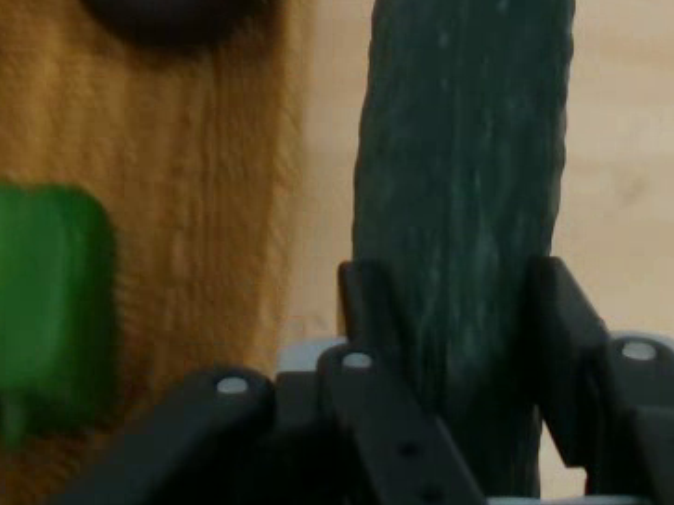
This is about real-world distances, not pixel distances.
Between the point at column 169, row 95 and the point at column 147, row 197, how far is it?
4.3 centimeters.
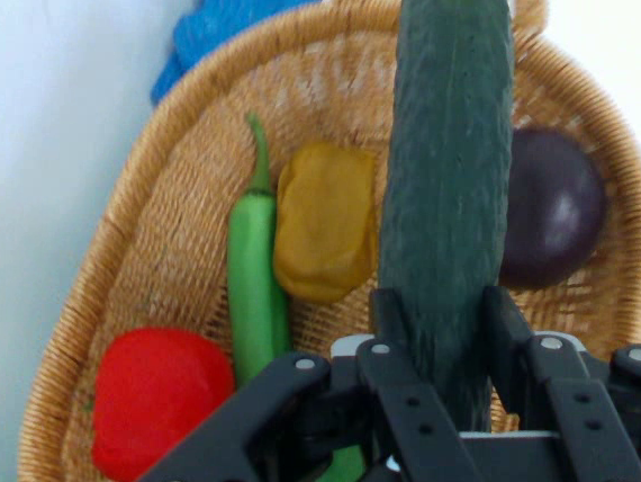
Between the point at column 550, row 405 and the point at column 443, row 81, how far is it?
10.1 centimeters.
